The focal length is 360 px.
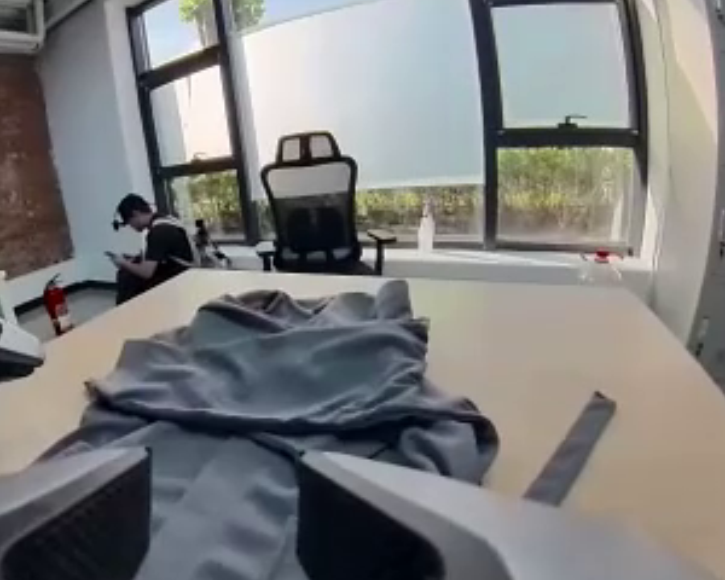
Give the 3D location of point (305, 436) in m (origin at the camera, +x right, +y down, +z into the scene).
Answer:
(-0.047, 0.137, 0.330)

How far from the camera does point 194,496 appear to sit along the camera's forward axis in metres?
0.254

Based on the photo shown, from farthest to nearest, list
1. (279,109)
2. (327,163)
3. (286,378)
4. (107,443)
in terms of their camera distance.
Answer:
1. (279,109)
2. (327,163)
3. (286,378)
4. (107,443)

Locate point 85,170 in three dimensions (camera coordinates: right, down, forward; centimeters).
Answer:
(-238.5, -110.6, 249.3)

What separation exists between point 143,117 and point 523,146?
2.802 meters

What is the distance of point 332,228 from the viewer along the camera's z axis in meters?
1.954

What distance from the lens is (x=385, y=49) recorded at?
2083 millimetres

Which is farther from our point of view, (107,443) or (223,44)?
(223,44)

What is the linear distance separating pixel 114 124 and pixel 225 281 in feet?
8.360

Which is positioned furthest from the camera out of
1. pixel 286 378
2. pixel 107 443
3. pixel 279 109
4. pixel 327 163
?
pixel 279 109

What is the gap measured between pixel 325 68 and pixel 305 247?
1.247 meters

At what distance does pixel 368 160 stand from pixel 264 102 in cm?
85.2

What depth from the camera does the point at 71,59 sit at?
2.113 metres

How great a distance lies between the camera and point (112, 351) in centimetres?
47.9

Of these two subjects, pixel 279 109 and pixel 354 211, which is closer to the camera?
pixel 354 211

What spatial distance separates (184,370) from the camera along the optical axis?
0.397 metres

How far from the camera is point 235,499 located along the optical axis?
0.849 feet

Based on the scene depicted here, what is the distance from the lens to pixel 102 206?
258.6 centimetres

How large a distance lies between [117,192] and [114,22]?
1457mm

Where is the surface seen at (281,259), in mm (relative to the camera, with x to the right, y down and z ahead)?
(-429, -165, 1944)

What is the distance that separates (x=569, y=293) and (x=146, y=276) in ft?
6.805

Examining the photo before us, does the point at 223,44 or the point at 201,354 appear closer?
the point at 201,354

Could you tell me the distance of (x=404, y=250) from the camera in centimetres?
238.5
